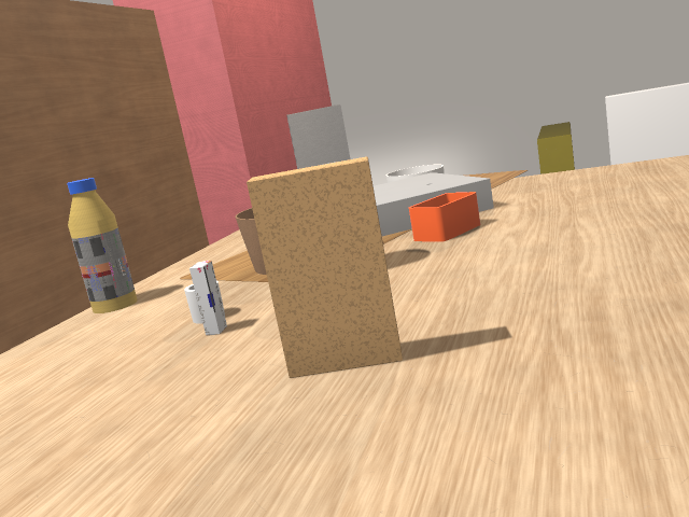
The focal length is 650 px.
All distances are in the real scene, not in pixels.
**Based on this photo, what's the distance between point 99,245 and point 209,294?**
Roughly 22.1 cm

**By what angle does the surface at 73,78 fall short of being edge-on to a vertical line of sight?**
Roughly 0 deg

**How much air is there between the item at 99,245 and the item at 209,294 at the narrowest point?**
Roughly 19.4 cm

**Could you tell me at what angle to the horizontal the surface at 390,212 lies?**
Roughly 90 deg

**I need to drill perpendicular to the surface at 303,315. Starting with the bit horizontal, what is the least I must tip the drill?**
Roughly 0 deg

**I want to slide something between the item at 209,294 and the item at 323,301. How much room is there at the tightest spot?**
Roughly 13.3 cm

